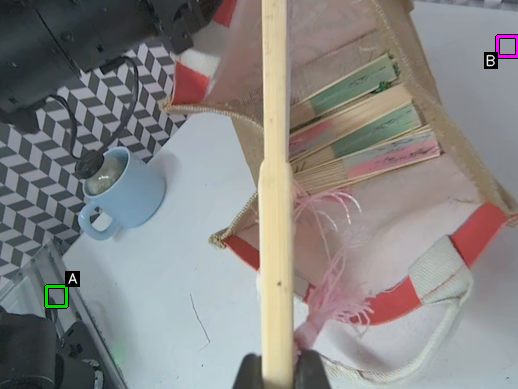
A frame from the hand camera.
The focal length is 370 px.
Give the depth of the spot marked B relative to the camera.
~51.2 cm
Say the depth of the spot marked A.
~59.2 cm
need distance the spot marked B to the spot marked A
~74.9 cm
